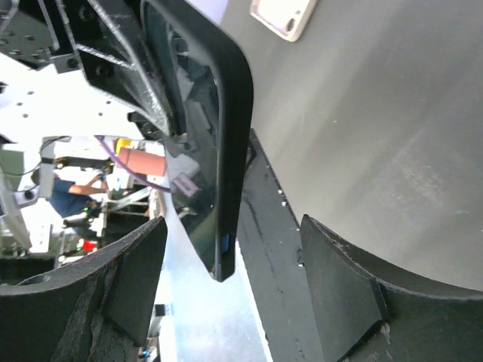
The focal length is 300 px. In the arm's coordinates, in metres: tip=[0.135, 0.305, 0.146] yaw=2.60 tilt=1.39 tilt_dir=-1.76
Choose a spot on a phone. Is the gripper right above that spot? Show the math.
Phone: pixel (285, 18)
Going straight down, the gripper lands at: (234, 223)
Error right in the image ≈ -0.100 m (as if seen from straight overhead; perspective puts the point's pixel right of the landing spot)
Error up in the image ≈ 0.292 m
Image right, in the arm's axes = (cos(yaw), sin(yaw)) = (cos(2.60), sin(2.60)) = (-0.857, 0.516)
Image up, in the arm's axes = (-sin(yaw), cos(yaw)) = (-0.516, -0.857)
Move = error right · image right + error up · image up = -0.100 · (-0.857, 0.516) + 0.292 · (-0.516, -0.857) = (-0.065, -0.302) m
New position = tip + move = (0.135, 0.305) + (-0.065, -0.302) = (0.070, 0.003) m
Distance to move = √((-0.065)² + (-0.302)²) = 0.309 m
Lined up (within 0.02 m)? 0.309 ≥ 0.02, so no
